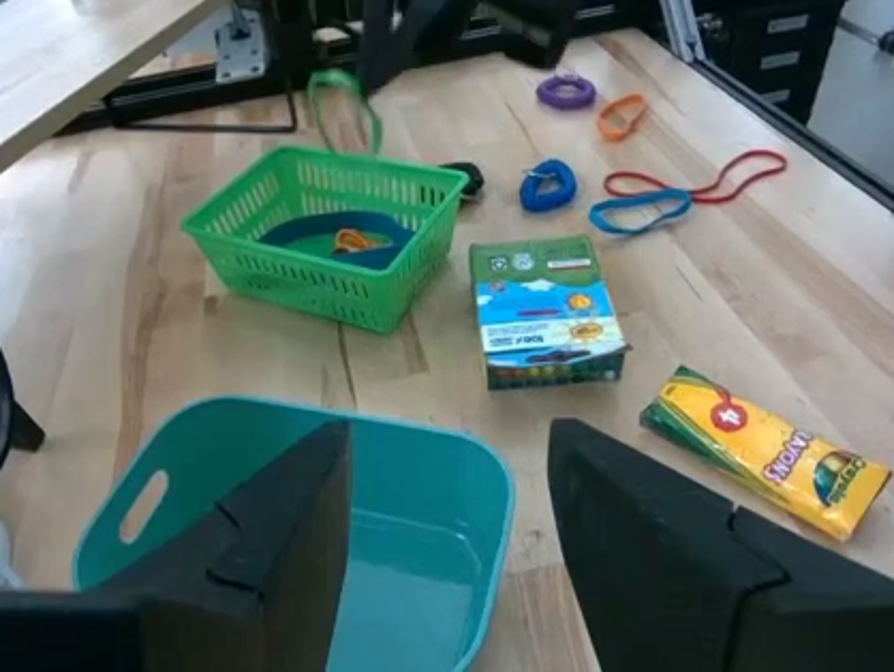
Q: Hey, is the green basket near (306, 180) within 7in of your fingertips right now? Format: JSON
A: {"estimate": false}
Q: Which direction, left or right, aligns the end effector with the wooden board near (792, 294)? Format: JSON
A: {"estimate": "right"}
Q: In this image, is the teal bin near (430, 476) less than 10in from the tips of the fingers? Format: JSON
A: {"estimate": true}
